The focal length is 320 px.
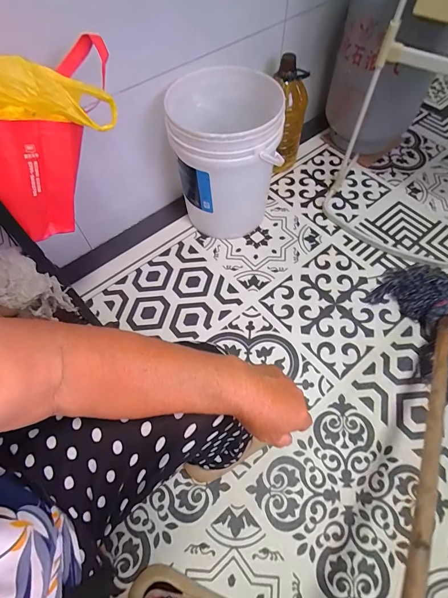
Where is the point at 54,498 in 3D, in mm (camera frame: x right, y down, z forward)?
(-188, 222, 359)

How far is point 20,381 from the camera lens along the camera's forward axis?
0.819 feet

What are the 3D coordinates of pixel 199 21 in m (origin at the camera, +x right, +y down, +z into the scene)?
(-0.053, -0.612, 0.713)

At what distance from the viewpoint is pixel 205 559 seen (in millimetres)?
656

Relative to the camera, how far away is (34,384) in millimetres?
261

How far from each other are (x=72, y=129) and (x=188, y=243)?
1.767ft

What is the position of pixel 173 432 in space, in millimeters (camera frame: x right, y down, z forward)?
(-54, 144, 349)

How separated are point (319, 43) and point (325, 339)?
933mm

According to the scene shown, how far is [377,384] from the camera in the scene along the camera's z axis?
0.817 metres

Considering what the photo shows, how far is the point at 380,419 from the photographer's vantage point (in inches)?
30.52

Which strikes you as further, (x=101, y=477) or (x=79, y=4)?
(x=79, y=4)

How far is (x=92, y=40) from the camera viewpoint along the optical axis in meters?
0.549

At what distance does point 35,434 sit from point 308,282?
784 mm

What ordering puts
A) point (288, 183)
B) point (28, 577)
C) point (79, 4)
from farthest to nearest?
point (288, 183) > point (79, 4) > point (28, 577)

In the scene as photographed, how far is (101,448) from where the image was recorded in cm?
35.5

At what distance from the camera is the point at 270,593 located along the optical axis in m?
0.626

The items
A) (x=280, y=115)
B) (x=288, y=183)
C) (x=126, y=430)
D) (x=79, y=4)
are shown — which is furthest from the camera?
(x=288, y=183)

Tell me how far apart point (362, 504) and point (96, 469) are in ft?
2.003

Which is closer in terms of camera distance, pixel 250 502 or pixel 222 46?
pixel 250 502

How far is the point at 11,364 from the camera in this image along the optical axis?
0.804ft

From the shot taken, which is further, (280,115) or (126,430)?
(280,115)

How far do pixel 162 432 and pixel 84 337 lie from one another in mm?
134

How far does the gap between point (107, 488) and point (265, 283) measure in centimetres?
71.0
